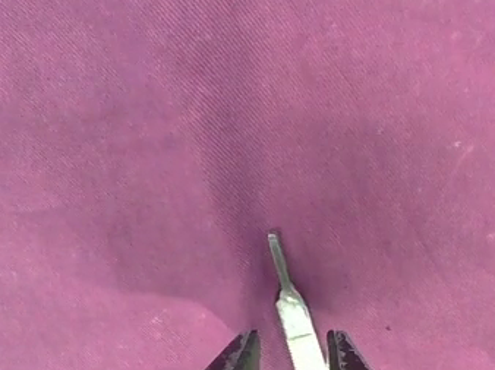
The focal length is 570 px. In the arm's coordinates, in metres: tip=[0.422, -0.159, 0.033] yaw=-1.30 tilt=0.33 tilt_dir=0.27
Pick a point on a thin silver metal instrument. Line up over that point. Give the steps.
Thin silver metal instrument: at (302, 338)
Spot straight below the gripper: (296, 307)
Error right in the picture: about 0.002 m
Error up in the picture: about -0.011 m
Picture right, in the arm's axes = (cos(yaw), sin(yaw)) = (cos(-1.30), sin(-1.30)) = (0.267, -0.964)
Picture up, in the arm's axes = (-sin(yaw), cos(yaw)) = (0.964, 0.267)
Move = error right * picture right + error up * picture up = 0.002 * (0.267, -0.964) + (-0.011) * (0.964, 0.267) = (-0.010, -0.005) m
New position = tip + move = (0.422, -0.159) + (-0.010, -0.005) = (0.412, -0.164) m
Length of the move = sqrt((-0.010)^2 + (-0.005)^2) = 0.011 m
Lined up before the move (within 0.02 m)? 0.011 < 0.02, so yes
